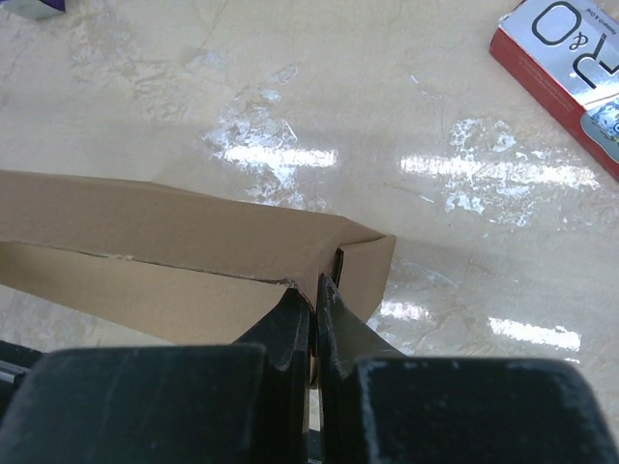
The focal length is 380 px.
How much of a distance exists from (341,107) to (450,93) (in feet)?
0.295

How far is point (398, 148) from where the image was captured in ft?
1.047

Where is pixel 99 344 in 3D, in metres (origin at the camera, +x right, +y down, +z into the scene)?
(-0.253, 0.124, 0.437)

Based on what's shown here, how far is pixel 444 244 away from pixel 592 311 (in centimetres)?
11.8

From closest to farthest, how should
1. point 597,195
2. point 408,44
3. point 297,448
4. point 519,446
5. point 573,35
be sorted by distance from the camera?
point 519,446
point 297,448
point 573,35
point 597,195
point 408,44

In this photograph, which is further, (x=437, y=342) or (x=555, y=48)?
(x=437, y=342)

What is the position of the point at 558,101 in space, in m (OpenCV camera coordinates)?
(0.167, -0.094, 0.260)

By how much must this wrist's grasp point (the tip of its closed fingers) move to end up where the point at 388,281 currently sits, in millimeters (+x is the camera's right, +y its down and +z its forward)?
(63, 20, 180)

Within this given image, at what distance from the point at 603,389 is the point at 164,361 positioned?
0.355 m

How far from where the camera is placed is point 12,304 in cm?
47.7

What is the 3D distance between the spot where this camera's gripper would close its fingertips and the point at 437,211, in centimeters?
19.6

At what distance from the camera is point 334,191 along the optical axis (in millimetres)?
339

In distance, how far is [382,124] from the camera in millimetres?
322

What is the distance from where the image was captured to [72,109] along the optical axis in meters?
0.426

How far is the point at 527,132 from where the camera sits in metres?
0.289

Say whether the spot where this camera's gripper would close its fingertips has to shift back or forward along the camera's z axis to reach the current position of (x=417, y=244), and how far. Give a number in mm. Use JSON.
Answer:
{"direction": "forward", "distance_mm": 170}

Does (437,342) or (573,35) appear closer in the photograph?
(573,35)

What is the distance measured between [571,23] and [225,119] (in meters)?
0.282

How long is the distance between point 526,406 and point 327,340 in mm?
57

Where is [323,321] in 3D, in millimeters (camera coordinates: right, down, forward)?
(2, 21, 97)

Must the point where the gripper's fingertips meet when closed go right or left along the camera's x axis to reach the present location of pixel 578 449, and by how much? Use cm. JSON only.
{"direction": "right", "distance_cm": 2.1}

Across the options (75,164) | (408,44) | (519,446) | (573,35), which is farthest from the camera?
(75,164)

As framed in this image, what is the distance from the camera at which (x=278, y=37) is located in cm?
34.6

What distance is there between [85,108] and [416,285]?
15.80 inches

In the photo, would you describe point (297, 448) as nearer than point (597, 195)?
Yes

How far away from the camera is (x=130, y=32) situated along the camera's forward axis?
395 mm

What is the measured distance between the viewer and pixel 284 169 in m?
0.352
